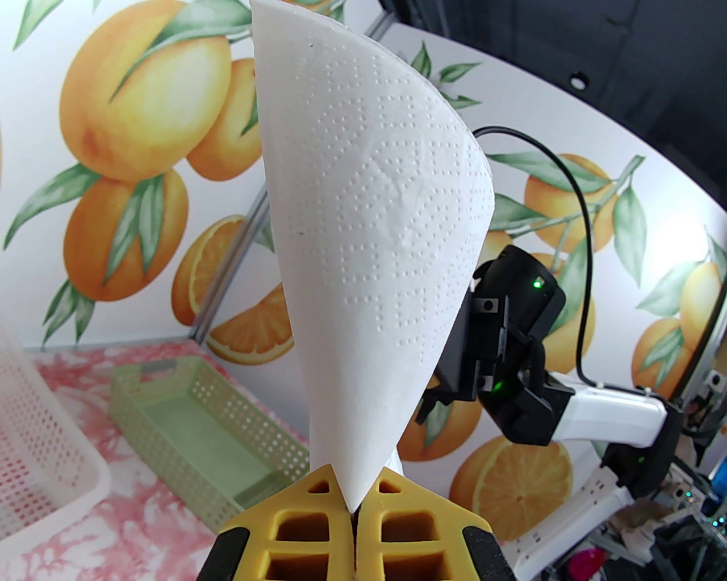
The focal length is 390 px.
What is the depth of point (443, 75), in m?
0.735
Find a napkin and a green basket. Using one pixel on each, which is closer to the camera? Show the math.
Napkin: at (379, 178), depth: about 6.2 cm
Green basket: at (203, 436), depth: about 56.3 cm
Compare the depths: 6.2 < 56.3
Closer: napkin
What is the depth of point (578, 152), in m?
0.642
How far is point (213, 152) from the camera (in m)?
0.643
